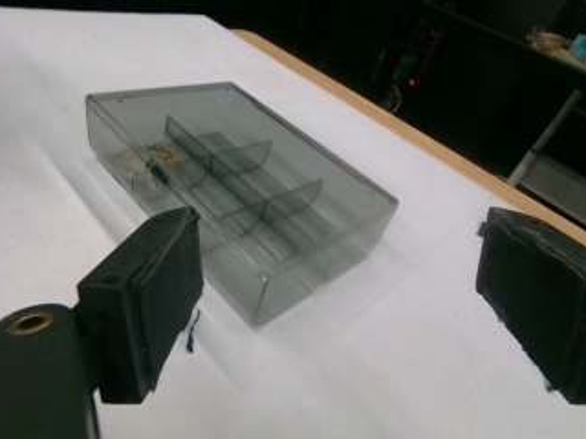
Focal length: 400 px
[request] Compute the depth of the spot at (502, 172) in camera coordinates.
[A] 1587 mm [B] 3486 mm [C] 7656 mm
[reply] A
[request] When you look at this photo, can you tell me which of the two, the spot at (65, 218) or the box at (237, 194), is positioned farther away from the camera that took it?
[A] the box at (237, 194) [B] the spot at (65, 218)
[reply] A
[request] Estimate, in the real 3D scene, the distance from the box at (237, 194) to the spot at (15, 213).
[A] 131 mm [B] 92 mm [C] 65 mm
[reply] A
[request] Say which is nearer to the lens: the spot at (310, 419) or the spot at (15, 213).
[A] the spot at (15, 213) [B] the spot at (310, 419)
[reply] B
[request] distance camera the spot at (511, 26)
[A] 1356 mm [B] 2434 mm [C] 756 mm
[reply] A
[request] Is the spot at (180, 112) or is the spot at (130, 392) the farther one from the camera?
[A] the spot at (180, 112) [B] the spot at (130, 392)
[reply] A
[request] For the log: distance between the spot at (180, 112) and the spot at (511, 26)?
[A] 1470 mm [B] 793 mm [C] 2724 mm
[reply] A
